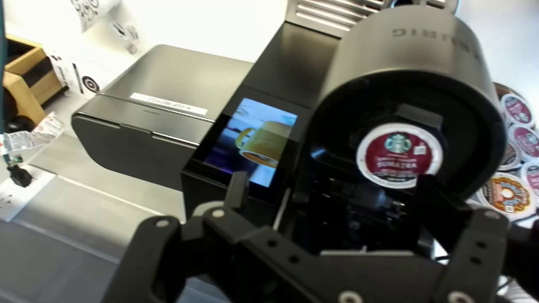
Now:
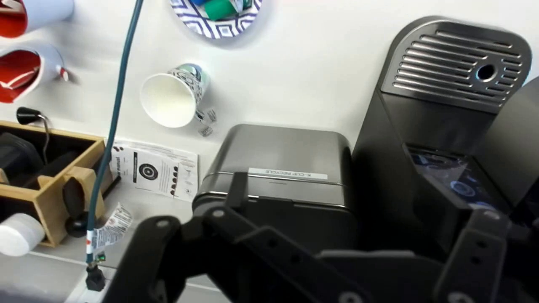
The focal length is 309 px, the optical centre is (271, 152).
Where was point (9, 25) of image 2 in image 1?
out of view
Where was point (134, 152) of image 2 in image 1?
[73, 63]
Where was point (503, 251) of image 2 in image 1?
on the gripper
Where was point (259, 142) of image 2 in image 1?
[164, 67]
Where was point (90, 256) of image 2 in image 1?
[6, 156]
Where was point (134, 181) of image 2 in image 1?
[82, 92]
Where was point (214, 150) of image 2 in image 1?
hidden
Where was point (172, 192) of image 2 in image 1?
hidden
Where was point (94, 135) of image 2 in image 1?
[36, 41]
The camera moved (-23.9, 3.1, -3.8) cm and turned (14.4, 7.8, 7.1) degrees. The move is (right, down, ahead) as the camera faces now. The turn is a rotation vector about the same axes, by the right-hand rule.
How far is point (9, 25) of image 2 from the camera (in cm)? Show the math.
In image 1: out of view, so can't triangulate
Depth by eye ~ 46.5 cm
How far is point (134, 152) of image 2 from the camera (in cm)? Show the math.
In image 1: (73, 63)
Lens distortion: small
Corrected for the turn = (73, 63) rotated by (-14.4, -7.8, -7.1) degrees = (10, 167)
Shift in x = 10 - 134 = -124 px
Pixels from centre = 10 - 271 = -261 px
Depth = (focal length * move right - pixels from centre * move ahead) / shift = (309 * (-23.9) - (-261) * (-3.8)) / (-124) = (-7385.1 - 991.8) / (-124) = -8376.9 / (-124) = 67.6 cm
